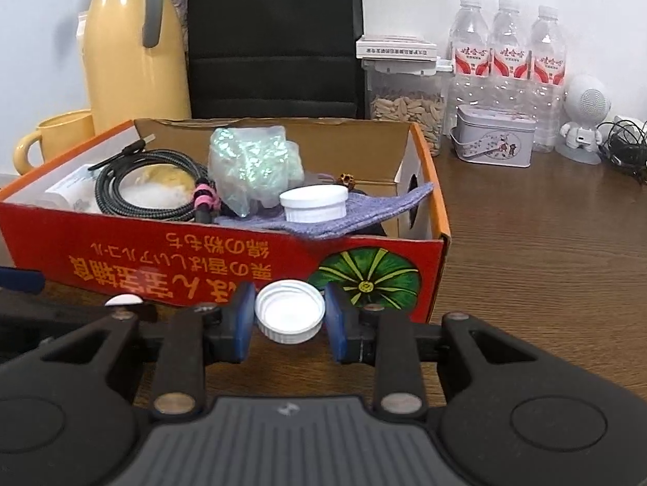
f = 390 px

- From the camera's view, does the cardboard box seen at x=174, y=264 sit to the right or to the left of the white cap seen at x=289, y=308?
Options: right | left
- left
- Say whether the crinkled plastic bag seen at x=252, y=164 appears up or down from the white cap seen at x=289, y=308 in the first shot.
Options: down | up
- up
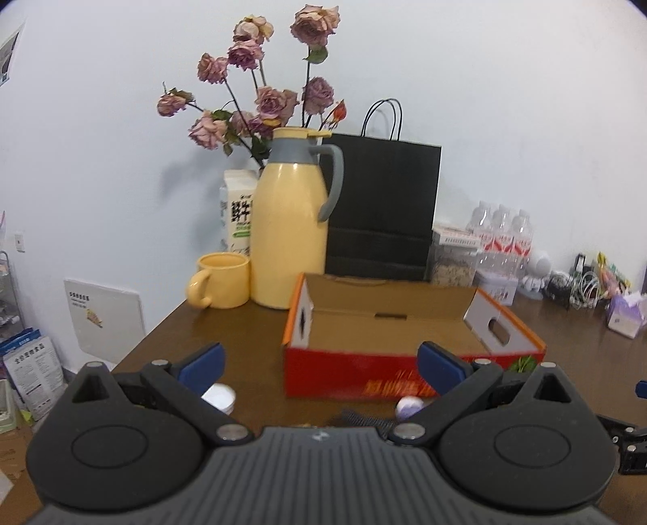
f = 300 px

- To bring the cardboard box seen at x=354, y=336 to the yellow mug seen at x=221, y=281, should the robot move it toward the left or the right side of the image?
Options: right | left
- left
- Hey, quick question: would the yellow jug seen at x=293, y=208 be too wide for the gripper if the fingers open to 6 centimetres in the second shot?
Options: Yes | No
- Yes
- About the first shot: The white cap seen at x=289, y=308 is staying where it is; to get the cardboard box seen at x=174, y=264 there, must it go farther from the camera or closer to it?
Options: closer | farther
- closer
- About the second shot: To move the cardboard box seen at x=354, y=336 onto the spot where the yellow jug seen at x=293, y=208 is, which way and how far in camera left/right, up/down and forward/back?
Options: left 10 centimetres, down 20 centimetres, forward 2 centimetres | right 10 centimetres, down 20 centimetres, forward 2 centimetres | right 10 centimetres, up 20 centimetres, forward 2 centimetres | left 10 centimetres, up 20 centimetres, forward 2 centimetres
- left 10 centimetres, up 20 centimetres, forward 2 centimetres
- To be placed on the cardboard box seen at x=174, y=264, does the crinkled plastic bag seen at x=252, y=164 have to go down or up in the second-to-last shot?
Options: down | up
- down
